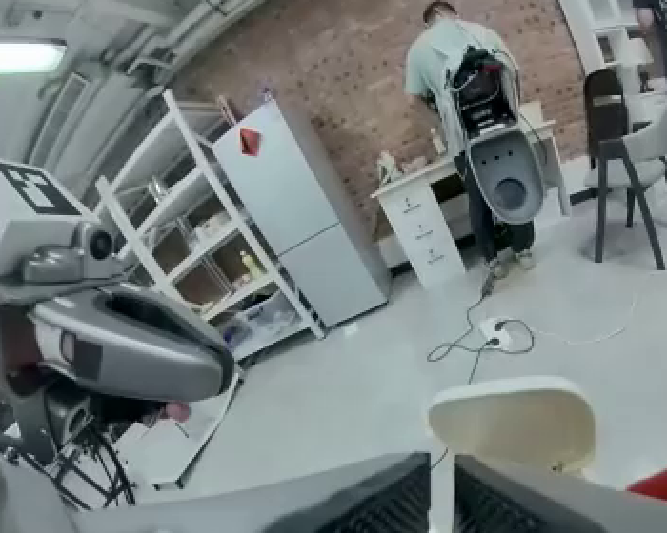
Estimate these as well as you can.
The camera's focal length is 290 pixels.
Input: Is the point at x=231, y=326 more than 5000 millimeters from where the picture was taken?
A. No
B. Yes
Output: A
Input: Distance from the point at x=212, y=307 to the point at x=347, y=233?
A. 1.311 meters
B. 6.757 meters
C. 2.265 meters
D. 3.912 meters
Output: A
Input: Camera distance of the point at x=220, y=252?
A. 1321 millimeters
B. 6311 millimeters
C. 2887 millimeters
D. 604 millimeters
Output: C
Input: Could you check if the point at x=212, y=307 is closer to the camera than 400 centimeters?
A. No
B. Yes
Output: B
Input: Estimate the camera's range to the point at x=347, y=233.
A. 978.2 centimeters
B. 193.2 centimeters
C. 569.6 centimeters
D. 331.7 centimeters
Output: B
